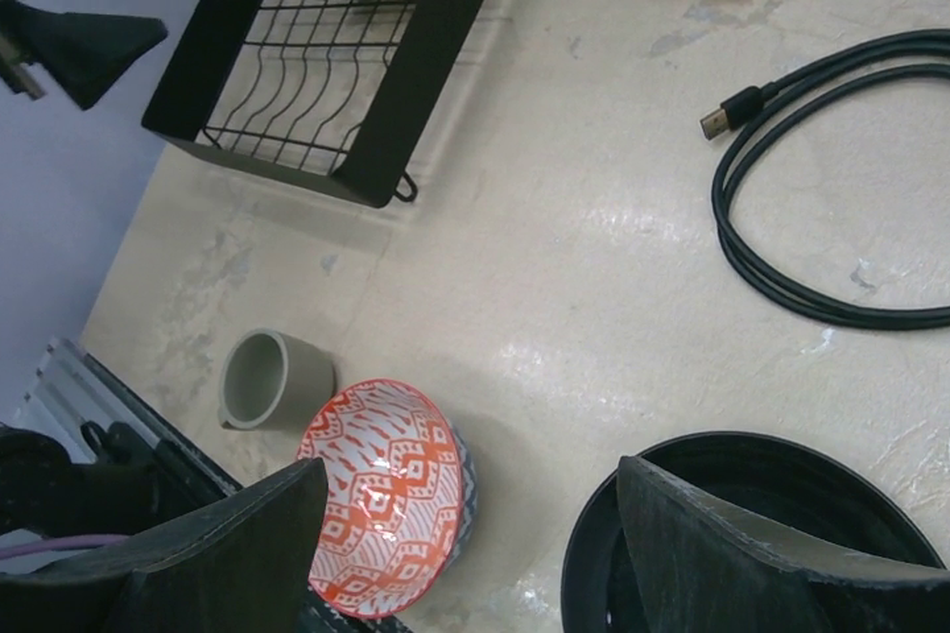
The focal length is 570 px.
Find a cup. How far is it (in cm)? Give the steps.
Position in the image: (265, 376)
Endpoints: (221, 379), (334, 379)
Apparent size = 334 - 221 = 113 px
Actual size ≈ 7.6 cm
Depth = focal length · actual size / apparent size = 570 · 7.6 / 113 = 38.3 cm
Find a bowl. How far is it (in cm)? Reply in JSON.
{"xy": [389, 447], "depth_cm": 34.6}
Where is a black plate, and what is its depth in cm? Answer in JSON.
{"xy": [771, 475], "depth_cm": 24.0}
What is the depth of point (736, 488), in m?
0.250
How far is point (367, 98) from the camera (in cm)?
45.9
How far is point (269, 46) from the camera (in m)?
0.543
